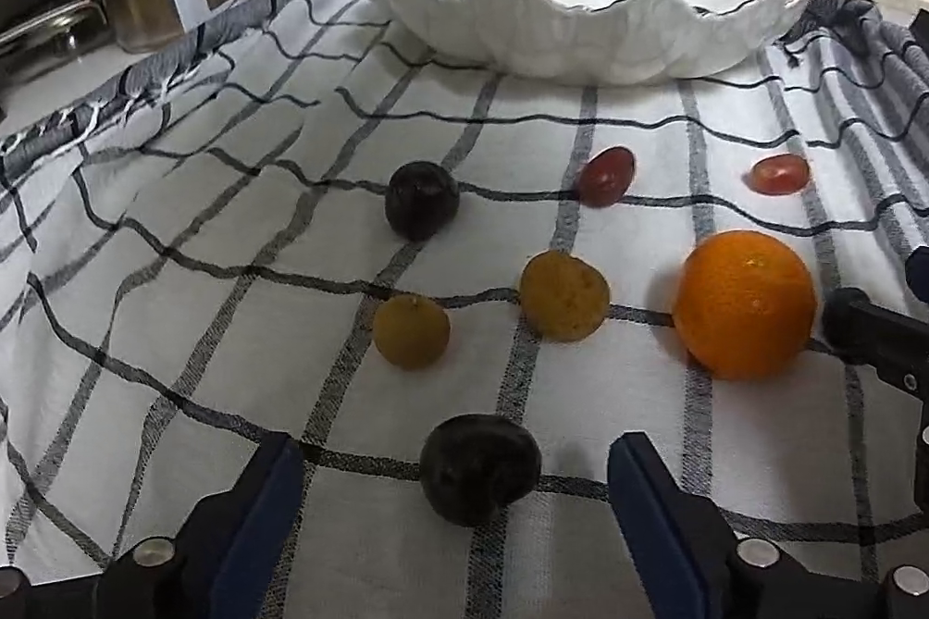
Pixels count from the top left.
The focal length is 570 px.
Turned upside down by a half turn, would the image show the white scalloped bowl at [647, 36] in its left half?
yes
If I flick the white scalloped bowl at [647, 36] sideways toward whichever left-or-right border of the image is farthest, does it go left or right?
left
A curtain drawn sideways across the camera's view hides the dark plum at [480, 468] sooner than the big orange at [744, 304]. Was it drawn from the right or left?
left
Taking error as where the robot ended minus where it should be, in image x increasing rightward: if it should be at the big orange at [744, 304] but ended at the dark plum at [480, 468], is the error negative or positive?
negative
